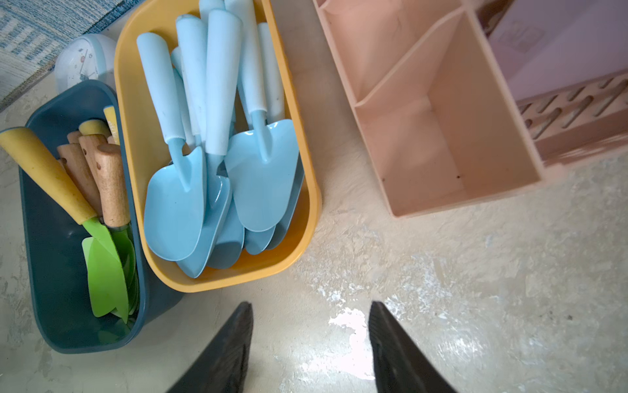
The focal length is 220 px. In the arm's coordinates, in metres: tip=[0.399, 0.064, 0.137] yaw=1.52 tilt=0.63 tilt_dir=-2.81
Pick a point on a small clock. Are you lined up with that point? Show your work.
Small clock: at (83, 62)
Going straight down, the gripper lands at: (344, 266)
Gap right in the picture ≈ -0.328 m
Gap up in the picture ≈ 0.229 m
Picture right, in the arm's axes = (cos(yaw), sin(yaw)) = (cos(1.52), sin(1.52)) = (0.051, 0.999)
Picture up, in the arm's axes = (-sin(yaw), cos(yaw)) = (-0.999, 0.051)
Move = gap right · picture right + gap up · picture up = -0.328 · (0.051, 0.999) + 0.229 · (-0.999, 0.051) = (-0.245, -0.316) m
Goal = tip + move = (0.399, 0.064) + (-0.245, -0.316) = (0.154, -0.252) m
Distance to move = √((-0.245)² + (-0.316)²) = 0.400 m
Lined up (within 0.02 m)? 0.400 ≥ 0.02, so no
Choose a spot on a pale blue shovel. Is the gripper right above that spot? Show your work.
Pale blue shovel: at (177, 184)
Going straight down, the gripper lands at: (344, 266)
Gap right in the picture ≈ -0.148 m
Gap up in the picture ≈ 0.071 m
Picture right, in the arm's axes = (cos(yaw), sin(yaw)) = (cos(1.52), sin(1.52)) = (0.051, 0.999)
Picture up, in the arm's axes = (-sin(yaw), cos(yaw)) = (-0.999, 0.051)
Move = gap right · picture right + gap up · picture up = -0.148 · (0.051, 0.999) + 0.071 · (-0.999, 0.051) = (-0.078, -0.144) m
Goal = tip + move = (0.399, 0.064) + (-0.078, -0.144) = (0.321, -0.080) m
Distance to move = √((-0.078)² + (-0.144)²) = 0.164 m
Lined up (within 0.02 m)? 0.164 ≥ 0.02, so no
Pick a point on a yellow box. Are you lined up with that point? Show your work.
Yellow box: at (155, 15)
Going straight down, the gripper lands at: (344, 266)
Gap right in the picture ≈ -0.166 m
Gap up in the picture ≈ 0.220 m
Picture right, in the arm's axes = (cos(yaw), sin(yaw)) = (cos(1.52), sin(1.52)) = (0.051, 0.999)
Picture up, in the arm's axes = (-sin(yaw), cos(yaw)) = (-0.999, 0.051)
Move = gap right · picture right + gap up · picture up = -0.166 · (0.051, 0.999) + 0.220 · (-0.999, 0.051) = (-0.228, -0.155) m
Goal = tip + move = (0.399, 0.064) + (-0.228, -0.155) = (0.171, -0.091) m
Distance to move = √((-0.228)² + (-0.155)²) = 0.276 m
Lined up (within 0.02 m)? 0.276 ≥ 0.02, so no
